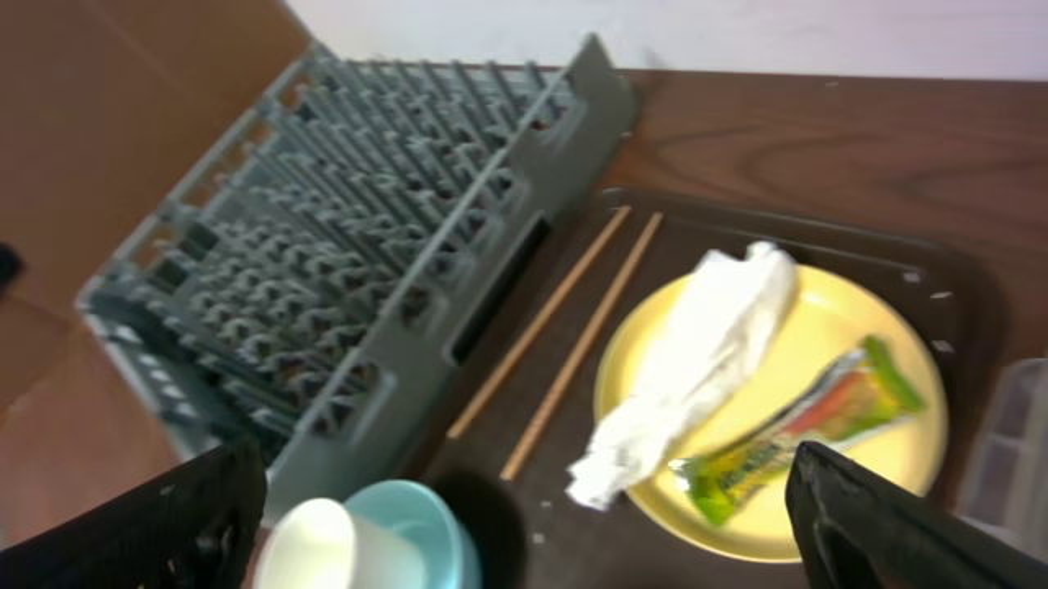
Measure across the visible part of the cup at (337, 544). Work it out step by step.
True size ≈ 8.7 cm
Edges: (266, 544), (410, 544)
Size in the image = 410 - 266 = 144 px
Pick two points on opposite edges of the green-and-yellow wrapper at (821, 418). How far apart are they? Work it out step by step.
True size ≈ 13.5 cm
Edges: (692, 502), (896, 371)
Size in the image = sqrt((896 - 692)^2 + (502 - 371)^2) = 242 px
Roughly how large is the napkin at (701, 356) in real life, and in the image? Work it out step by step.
True size ≈ 18.9 cm
Edges: (608, 504), (772, 245)
Size in the image = sqrt((772 - 608)^2 + (504 - 245)^2) = 307 px
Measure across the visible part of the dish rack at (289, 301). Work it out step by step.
True size ≈ 44.9 cm
Edges: (174, 445), (522, 67)
Size in the image = sqrt((522 - 174)^2 + (445 - 67)^2) = 514 px
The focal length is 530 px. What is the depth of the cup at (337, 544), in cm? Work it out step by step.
Depth = focal length * true size / size in the image = 530 * 8.7 / 144 = 32.0 cm
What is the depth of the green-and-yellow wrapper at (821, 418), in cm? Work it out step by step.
Depth = focal length * true size / size in the image = 530 * 13.5 / 242 = 29.6 cm
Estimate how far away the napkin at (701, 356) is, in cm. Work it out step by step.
Depth = focal length * true size / size in the image = 530 * 18.9 / 307 = 32.6 cm
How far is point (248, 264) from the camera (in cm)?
65.6
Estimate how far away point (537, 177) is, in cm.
44.5
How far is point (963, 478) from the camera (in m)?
0.26
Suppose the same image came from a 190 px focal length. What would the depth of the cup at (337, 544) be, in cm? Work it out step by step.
Depth = focal length * true size / size in the image = 190 * 8.7 / 144 = 11.5 cm
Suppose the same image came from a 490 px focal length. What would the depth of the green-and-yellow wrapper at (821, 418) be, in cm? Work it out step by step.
Depth = focal length * true size / size in the image = 490 * 13.5 / 242 = 27.3 cm
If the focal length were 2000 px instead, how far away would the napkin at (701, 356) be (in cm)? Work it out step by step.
Depth = focal length * true size / size in the image = 2000 * 18.9 / 307 = 123.1 cm
